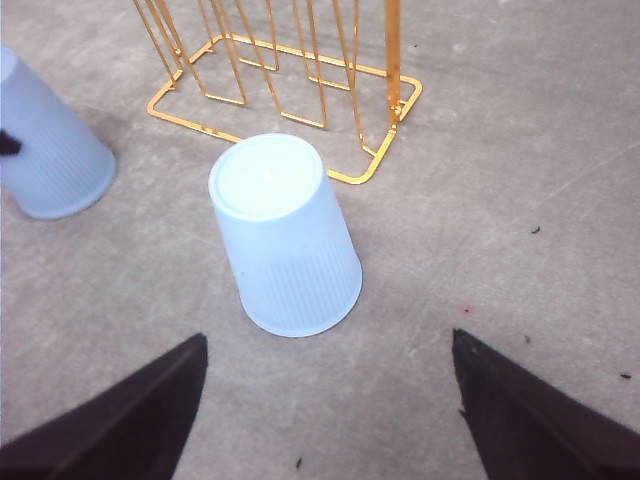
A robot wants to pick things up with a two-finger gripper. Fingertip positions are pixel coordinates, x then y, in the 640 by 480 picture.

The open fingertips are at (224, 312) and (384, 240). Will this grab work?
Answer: No

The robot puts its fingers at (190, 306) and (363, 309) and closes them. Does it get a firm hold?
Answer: No

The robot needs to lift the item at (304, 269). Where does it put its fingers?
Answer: [[206, 251], [355, 198]]

